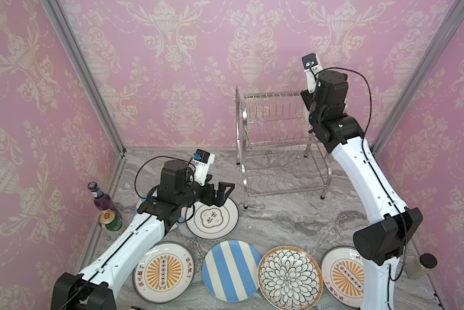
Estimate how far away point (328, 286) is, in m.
0.835
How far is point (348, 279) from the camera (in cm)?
85.6
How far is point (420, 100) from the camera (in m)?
1.012
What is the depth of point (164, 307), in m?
0.816
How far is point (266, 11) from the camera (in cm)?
82.2
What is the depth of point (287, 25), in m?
0.855
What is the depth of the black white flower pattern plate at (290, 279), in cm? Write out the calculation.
True size ≈ 20.5 cm
Edge pixels: (257, 279), (323, 279)
Size in pixels = 323 - 257 = 66 px
Focal length ≈ 270 px
Depth = focal length × true size / size in pixels = 270 × 20.5 / 66 = 83.9 cm
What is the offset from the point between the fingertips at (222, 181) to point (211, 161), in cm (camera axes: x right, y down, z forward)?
-2.5, -5.5, -8.9
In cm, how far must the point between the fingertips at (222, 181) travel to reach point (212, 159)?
10.9
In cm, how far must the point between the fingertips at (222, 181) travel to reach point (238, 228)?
24.6
